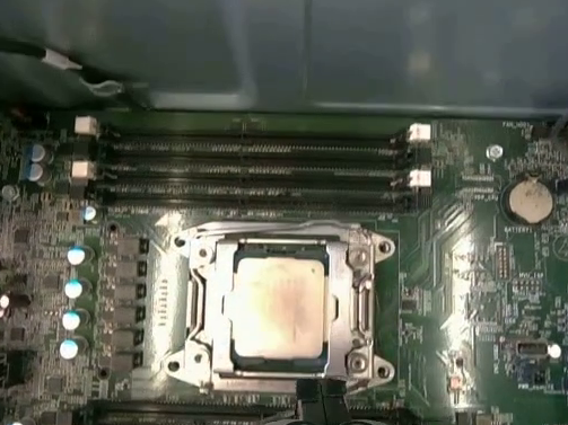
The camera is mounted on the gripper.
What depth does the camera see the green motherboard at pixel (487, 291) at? Approximately 20.1 cm
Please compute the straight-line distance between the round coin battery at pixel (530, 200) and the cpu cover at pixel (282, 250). Approximately 11.5 cm
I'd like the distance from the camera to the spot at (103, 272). Approximately 20.5 cm
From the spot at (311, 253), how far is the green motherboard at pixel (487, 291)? Approximately 8.2 cm
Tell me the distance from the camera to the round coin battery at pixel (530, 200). Approximately 20.1 cm
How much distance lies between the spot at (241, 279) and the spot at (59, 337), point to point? Approximately 8.8 cm
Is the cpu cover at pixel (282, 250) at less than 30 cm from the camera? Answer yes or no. Yes
